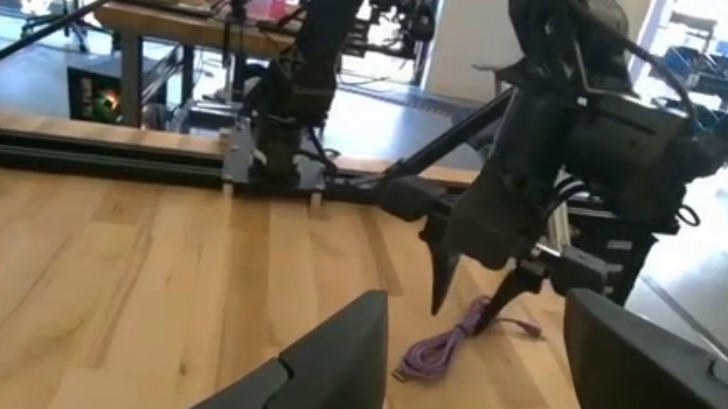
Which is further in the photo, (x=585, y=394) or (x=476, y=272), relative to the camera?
(x=476, y=272)

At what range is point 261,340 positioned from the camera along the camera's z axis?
0.44m

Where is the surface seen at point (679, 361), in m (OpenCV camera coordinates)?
(0.043, 0.022, 0.068)

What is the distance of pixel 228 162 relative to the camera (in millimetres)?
698

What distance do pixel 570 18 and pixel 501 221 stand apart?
141mm

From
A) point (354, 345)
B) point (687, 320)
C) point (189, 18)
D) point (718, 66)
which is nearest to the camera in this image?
point (354, 345)

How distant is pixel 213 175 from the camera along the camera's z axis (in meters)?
0.69

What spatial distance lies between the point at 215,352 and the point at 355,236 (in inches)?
9.63

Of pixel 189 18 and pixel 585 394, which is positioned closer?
pixel 585 394

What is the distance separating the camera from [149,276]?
0.50 m

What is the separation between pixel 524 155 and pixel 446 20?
402.7cm

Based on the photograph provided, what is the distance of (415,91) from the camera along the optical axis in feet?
14.22

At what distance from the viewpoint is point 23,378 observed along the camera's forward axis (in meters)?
0.37

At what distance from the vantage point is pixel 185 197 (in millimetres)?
653

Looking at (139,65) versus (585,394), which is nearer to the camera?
(585,394)

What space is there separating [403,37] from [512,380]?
1.70 meters

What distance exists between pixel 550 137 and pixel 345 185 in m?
0.39

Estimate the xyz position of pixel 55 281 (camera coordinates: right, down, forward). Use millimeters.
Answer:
(-253, 64, 473)

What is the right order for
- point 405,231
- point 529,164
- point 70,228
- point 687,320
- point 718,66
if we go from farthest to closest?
1. point 718,66
2. point 687,320
3. point 405,231
4. point 70,228
5. point 529,164

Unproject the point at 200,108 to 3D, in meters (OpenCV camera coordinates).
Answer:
(-0.814, -0.486, 2.849)

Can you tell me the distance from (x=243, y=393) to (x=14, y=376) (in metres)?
0.38

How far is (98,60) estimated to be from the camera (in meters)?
2.53

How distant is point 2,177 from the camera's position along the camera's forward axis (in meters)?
0.63
